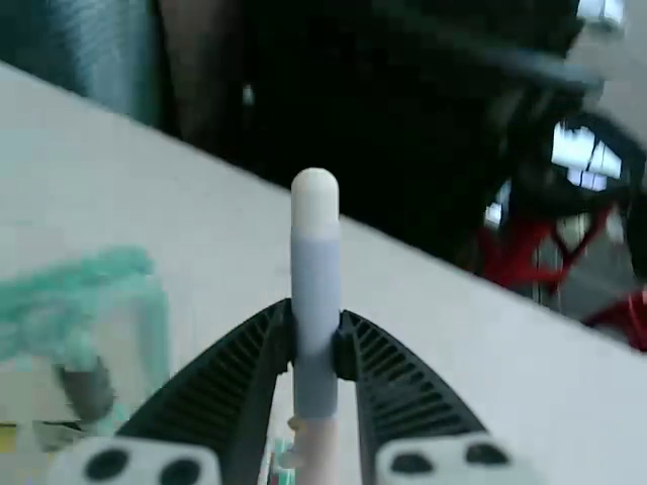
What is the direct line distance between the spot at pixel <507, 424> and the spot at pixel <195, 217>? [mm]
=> It's about 339 mm.
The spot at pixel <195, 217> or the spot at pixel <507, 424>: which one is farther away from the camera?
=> That's the spot at pixel <195, 217>.
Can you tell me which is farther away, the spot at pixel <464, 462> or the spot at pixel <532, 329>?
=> The spot at pixel <532, 329>, by depth.
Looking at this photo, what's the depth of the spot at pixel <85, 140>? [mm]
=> About 481 mm.
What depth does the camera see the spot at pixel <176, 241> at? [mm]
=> Approximately 432 mm.
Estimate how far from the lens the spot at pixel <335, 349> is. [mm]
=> Depth: 128 mm.
